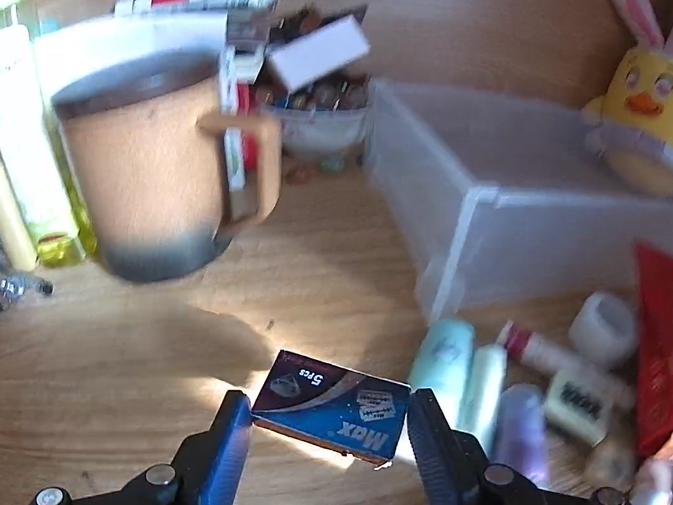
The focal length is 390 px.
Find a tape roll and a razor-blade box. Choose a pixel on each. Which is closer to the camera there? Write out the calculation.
Tape roll: pixel (605, 330), depth ≈ 16.2 cm
Razor-blade box: pixel (318, 402), depth ≈ 11.4 cm
Compare the depths: 11.4 < 16.2
Closer to the camera: razor-blade box
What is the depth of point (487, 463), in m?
0.077
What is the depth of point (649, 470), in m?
0.115
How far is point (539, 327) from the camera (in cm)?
19.5
